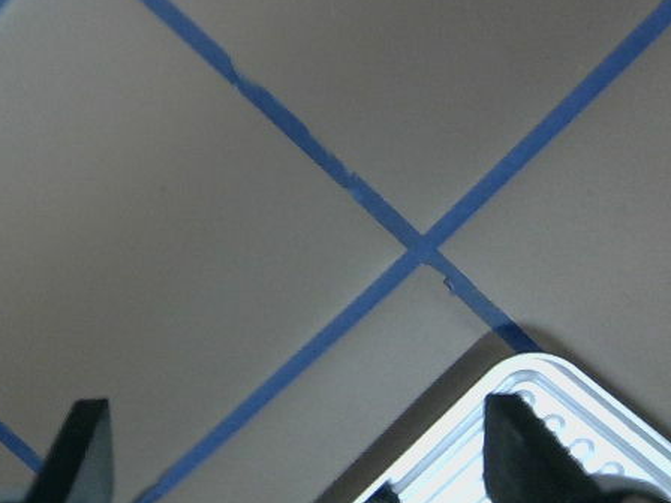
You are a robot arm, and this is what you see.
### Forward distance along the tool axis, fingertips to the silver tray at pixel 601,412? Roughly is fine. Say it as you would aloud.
Eighteen centimetres

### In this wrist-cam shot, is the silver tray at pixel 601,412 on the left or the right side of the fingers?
Right

